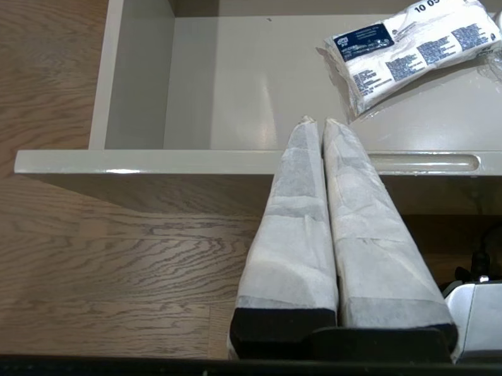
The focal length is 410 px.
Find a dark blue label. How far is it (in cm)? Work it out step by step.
Position in the image: (364, 42)
Endpoints: (339, 50), (388, 32)
Apparent span = √((388 − 339)² + (50 − 32)²) = 52 px
True span ≈ 6.8 cm
Distance = focal length × true span / apparent span = 410 × 6.8 / 52 = 53.6 cm
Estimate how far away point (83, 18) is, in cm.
106.6
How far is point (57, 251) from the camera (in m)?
0.894
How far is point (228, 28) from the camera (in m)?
0.577
